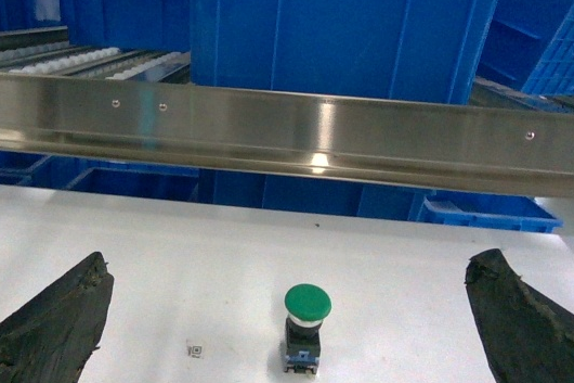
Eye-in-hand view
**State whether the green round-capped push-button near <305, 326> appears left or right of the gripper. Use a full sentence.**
With respect to the fingers, the green round-capped push-button near <305, 326> is located on the right.

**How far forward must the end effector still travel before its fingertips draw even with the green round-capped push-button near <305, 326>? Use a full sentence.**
The forward distance from the fingertips along the approach axis to the green round-capped push-button near <305, 326> is 0.167 metres.

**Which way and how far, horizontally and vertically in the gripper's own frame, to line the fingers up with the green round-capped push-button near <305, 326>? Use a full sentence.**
It's 0.032 metres right and 0.222 metres down in the gripper's frame.

